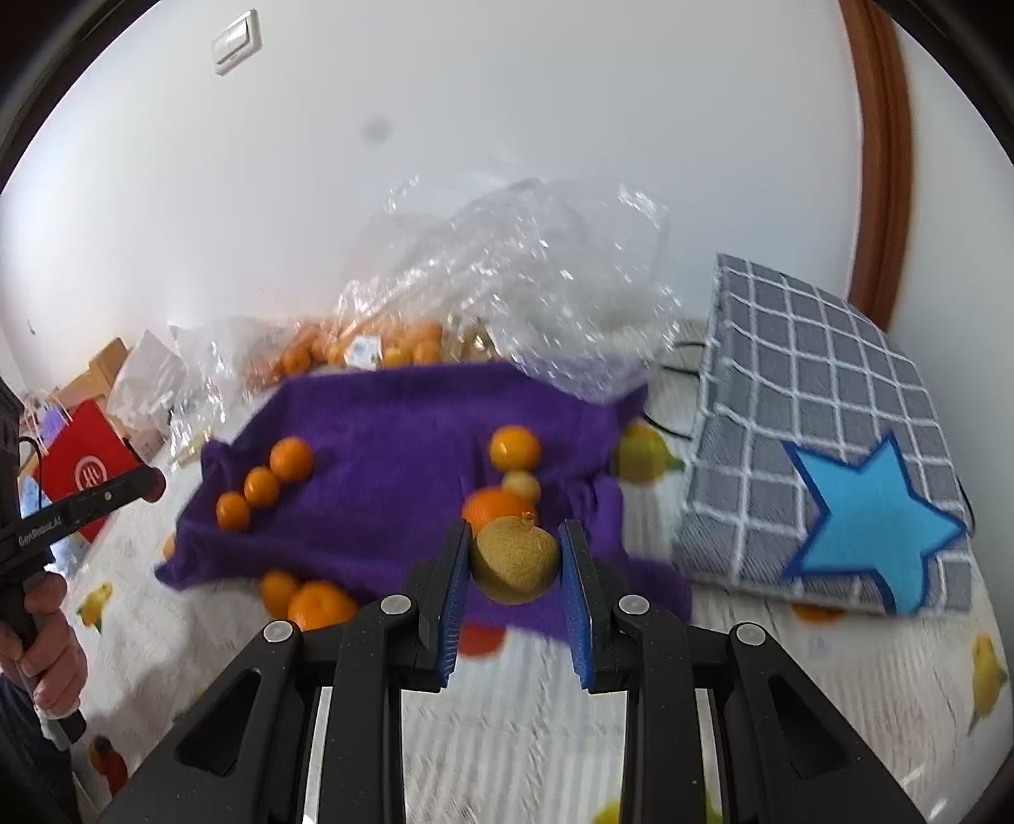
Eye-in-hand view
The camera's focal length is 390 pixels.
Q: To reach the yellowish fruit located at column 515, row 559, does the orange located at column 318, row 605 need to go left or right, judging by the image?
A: right
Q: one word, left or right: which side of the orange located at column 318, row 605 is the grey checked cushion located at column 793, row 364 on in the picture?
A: right
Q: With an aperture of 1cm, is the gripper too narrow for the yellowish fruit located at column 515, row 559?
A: yes
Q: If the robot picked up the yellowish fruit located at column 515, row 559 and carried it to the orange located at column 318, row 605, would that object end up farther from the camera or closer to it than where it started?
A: farther
